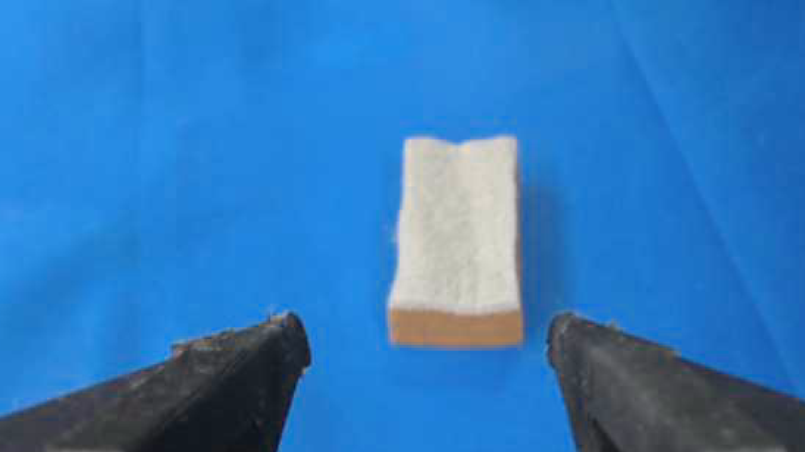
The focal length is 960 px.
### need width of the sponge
55 mm

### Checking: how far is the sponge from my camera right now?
426 mm

